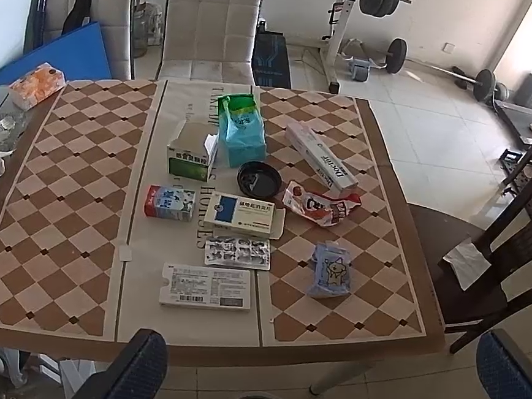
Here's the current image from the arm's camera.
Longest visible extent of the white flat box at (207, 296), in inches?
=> The maximum extent of the white flat box at (207, 296) is roughly 5.2 inches.
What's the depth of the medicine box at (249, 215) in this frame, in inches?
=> The z-distance from the camera to the medicine box at (249, 215) is 25.5 inches.
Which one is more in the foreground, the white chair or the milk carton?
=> Between the white chair and the milk carton, the lens is nearest to the milk carton.
